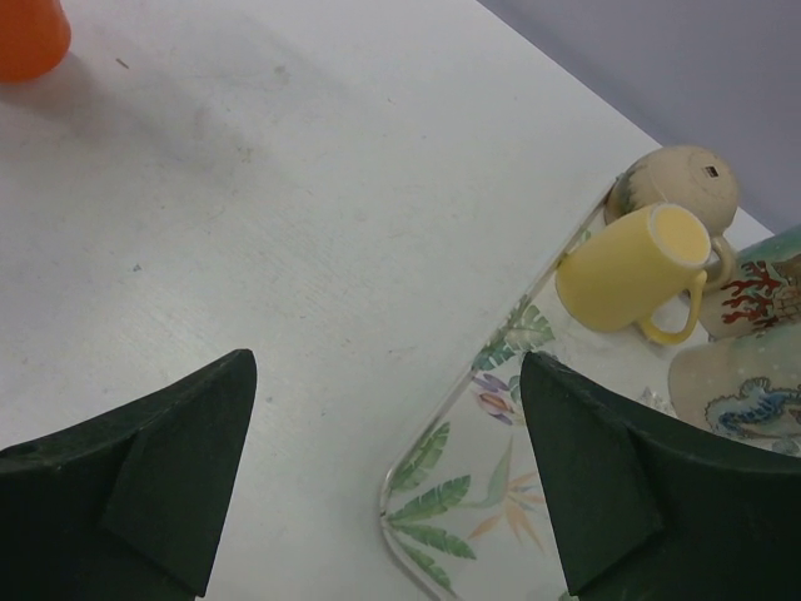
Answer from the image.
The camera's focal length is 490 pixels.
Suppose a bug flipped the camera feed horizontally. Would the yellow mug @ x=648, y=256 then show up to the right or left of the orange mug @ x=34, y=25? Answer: left
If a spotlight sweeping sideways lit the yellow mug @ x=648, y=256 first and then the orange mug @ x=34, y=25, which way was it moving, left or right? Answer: left
